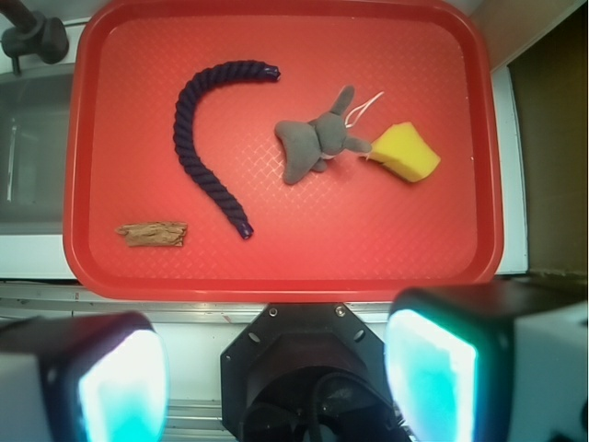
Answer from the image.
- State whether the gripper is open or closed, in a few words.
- The gripper is open.
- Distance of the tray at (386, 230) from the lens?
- About 11.1 inches.
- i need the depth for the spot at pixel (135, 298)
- About 10.4 inches.
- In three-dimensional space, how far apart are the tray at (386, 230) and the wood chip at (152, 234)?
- About 8.4 inches.
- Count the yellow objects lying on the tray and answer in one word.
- One
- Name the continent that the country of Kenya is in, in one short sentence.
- Kenya is in Africa.
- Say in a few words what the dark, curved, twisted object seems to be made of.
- Twisted rope or cord
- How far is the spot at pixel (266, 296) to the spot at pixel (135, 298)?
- About 4.5 inches.
